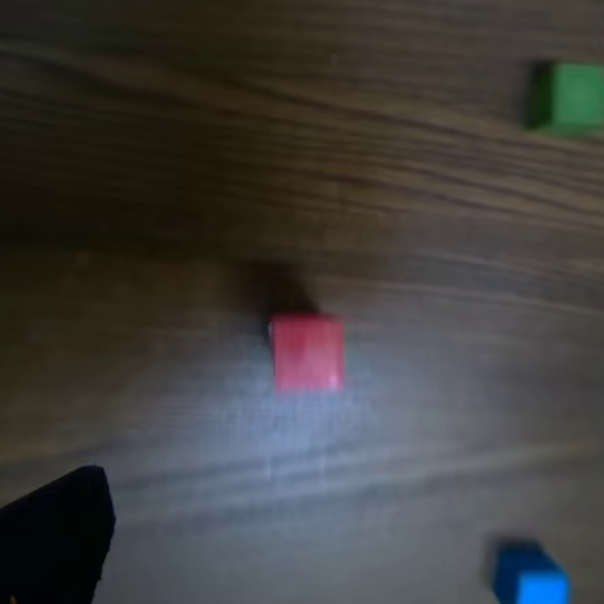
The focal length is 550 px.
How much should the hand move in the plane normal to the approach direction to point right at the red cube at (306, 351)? Left by 2.6cm; down by 3.0cm.
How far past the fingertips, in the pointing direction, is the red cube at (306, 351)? Around 10.1cm.
